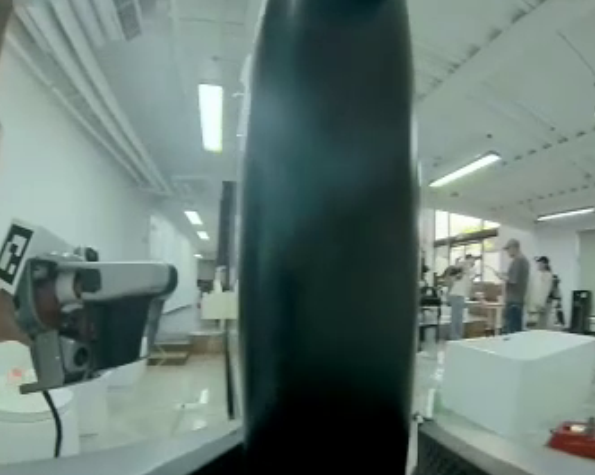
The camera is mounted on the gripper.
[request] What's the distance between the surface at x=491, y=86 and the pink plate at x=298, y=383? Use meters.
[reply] This photo doesn't show any pink plate.
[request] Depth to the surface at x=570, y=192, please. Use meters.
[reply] 3.30 m
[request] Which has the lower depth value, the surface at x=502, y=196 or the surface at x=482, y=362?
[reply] the surface at x=482, y=362
